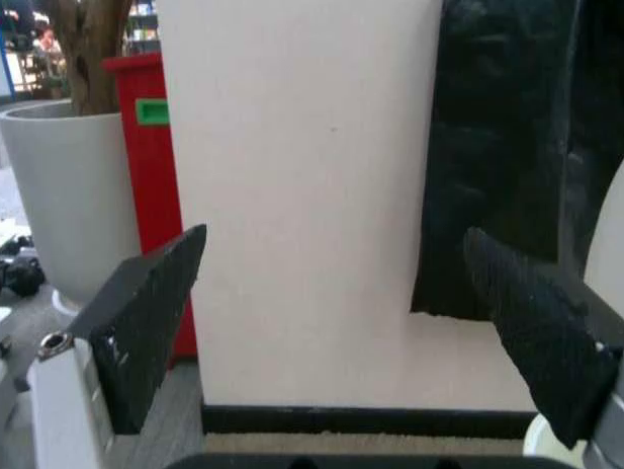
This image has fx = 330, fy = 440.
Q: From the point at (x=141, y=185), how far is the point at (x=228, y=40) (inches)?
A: Close to 12.6 inches.
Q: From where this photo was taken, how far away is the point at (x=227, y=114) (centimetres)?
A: Somewhere near 54.1 centimetres.
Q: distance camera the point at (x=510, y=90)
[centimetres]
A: 46.3 centimetres or so.
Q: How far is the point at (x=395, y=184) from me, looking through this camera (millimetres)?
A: The point at (x=395, y=184) sits about 564 millimetres away.
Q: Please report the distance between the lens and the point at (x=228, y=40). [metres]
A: 0.508 metres or so.
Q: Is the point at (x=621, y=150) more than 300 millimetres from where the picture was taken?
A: yes
